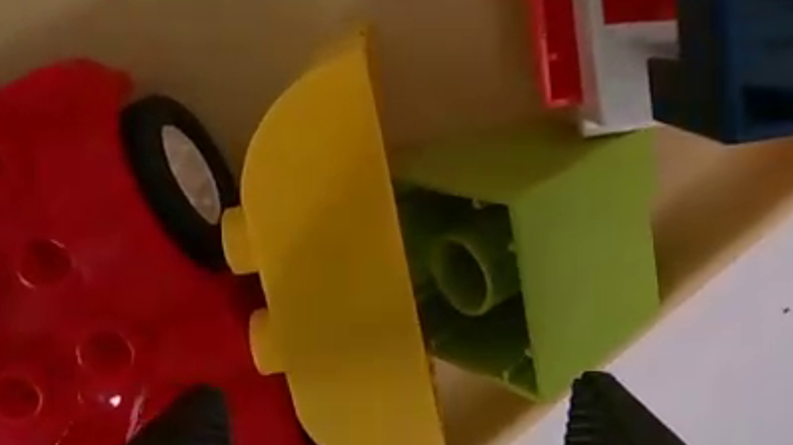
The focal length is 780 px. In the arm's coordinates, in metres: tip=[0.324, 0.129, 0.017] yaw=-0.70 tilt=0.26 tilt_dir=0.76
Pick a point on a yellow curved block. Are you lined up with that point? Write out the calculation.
Yellow curved block: pixel (344, 292)
Going straight down, the gripper lands at: (399, 368)
Error right in the image ≈ -0.007 m
Error up in the image ≈ 0.012 m
Image right, in the arm's axes = (cos(yaw), sin(yaw)) = (cos(-0.70), sin(-0.70)) = (0.765, -0.644)
Image up, in the arm's axes = (-sin(yaw), cos(yaw)) = (0.644, 0.765)
Move = error right * image right + error up * image up = -0.007 * (0.765, -0.644) + 0.012 * (0.644, 0.765) = (0.002, 0.014) m
New position = tip + move = (0.324, 0.129) + (0.002, 0.014) = (0.326, 0.143) m
Length of the move = sqrt(0.002^2 + 0.014^2) = 0.014 m
Lined up (within 0.02 m)? 0.014 < 0.02, so yes
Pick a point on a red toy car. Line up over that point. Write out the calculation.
Red toy car: pixel (44, 274)
Going straight down, the gripper lands at: (399, 368)
Error right in the image ≈ -0.050 m
Error up in the image ≈ 0.013 m
Image right, in the arm's axes = (cos(yaw), sin(yaw)) = (cos(-0.70), sin(-0.70)) = (0.765, -0.644)
Image up, in the arm's axes = (-sin(yaw), cos(yaw)) = (0.644, 0.765)
Move = error right * image right + error up * image up = -0.050 * (0.765, -0.644) + 0.013 * (0.644, 0.765) = (-0.030, 0.042) m
New position = tip + move = (0.324, 0.129) + (-0.030, 0.042) = (0.294, 0.171) m
Length of the move = sqrt((-0.030)^2 + 0.042^2) = 0.052 m
Lined up before moving (within 0.02 m)? 0.052 >= 0.02, so no
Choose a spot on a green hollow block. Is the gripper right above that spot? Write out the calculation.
Green hollow block: pixel (592, 254)
Going straight down, the gripper lands at: (399, 368)
Error right in the image ≈ 0.028 m
Error up in the image ≈ 0.015 m
Image right, in the arm's axes = (cos(yaw), sin(yaw)) = (cos(-0.70), sin(-0.70)) = (0.765, -0.644)
Image up, in the arm's axes = (-sin(yaw), cos(yaw)) = (0.644, 0.765)
Move = error right * image right + error up * image up = 0.028 * (0.765, -0.644) + 0.015 * (0.644, 0.765) = (0.031, -0.007) m
New position = tip + move = (0.324, 0.129) + (0.031, -0.007) = (0.355, 0.122) m
Length of the move = sqrt(0.031^2 + (-0.007)^2) = 0.032 m
Lined up (within 0.02 m)? 0.032 >= 0.02, so no
